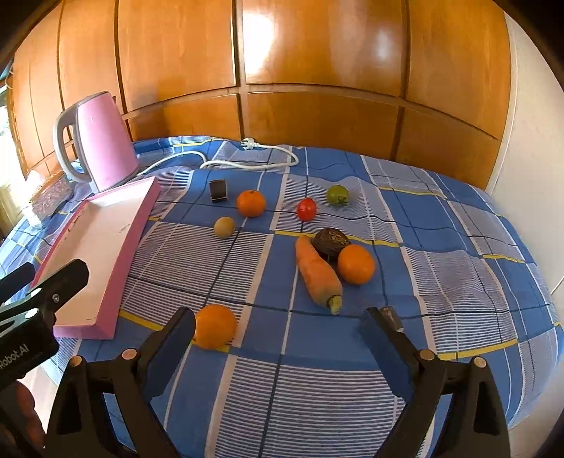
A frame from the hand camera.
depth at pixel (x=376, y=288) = 19.9 cm.
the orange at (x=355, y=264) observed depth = 19.3 cm.
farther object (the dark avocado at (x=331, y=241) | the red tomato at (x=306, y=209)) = The red tomato.
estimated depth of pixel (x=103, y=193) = 31.7 cm.
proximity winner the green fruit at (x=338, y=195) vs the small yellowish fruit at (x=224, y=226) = The small yellowish fruit.
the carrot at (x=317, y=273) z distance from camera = 18.9 cm.
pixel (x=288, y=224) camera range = 27.9 cm.
